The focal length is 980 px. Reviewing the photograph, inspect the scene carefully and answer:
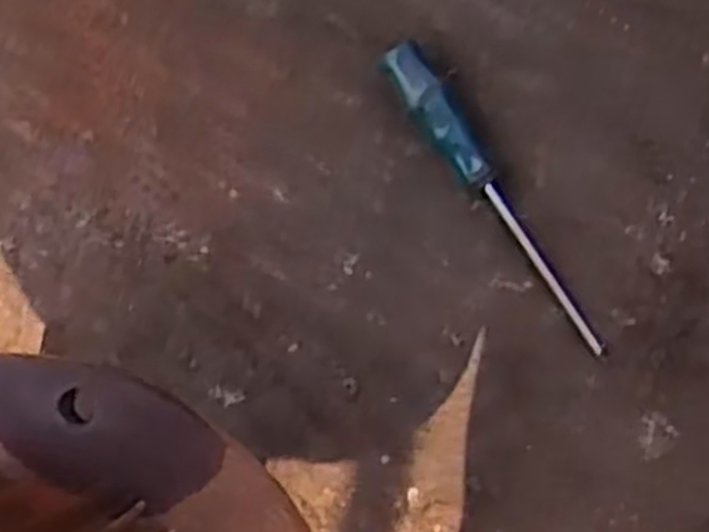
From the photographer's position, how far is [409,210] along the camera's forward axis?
0.61 meters

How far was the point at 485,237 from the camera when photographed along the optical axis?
0.60m

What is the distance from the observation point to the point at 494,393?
1.974ft

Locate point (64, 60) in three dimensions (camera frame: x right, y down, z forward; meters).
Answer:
(-0.193, -0.137, 0.654)

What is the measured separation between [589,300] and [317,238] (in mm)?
173

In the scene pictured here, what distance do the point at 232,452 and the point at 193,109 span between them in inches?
10.14

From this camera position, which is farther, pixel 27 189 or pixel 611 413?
pixel 27 189

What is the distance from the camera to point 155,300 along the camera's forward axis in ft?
2.11

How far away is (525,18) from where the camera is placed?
607mm

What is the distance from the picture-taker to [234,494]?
0.47m

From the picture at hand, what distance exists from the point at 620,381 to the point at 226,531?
0.26m

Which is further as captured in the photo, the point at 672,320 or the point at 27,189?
the point at 27,189

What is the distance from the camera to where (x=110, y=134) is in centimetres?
64.8

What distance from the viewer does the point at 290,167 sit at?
24.77 inches

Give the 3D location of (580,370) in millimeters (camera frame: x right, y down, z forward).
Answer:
(138, 64, 599)

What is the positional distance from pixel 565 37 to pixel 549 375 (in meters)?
0.21

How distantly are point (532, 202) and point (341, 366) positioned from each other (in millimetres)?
157

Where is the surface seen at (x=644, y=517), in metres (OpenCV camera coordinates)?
(0.173, 0.151, 0.586)

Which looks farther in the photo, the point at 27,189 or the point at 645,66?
the point at 27,189

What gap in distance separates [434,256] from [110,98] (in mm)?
239

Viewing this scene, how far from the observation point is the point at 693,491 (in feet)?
1.91
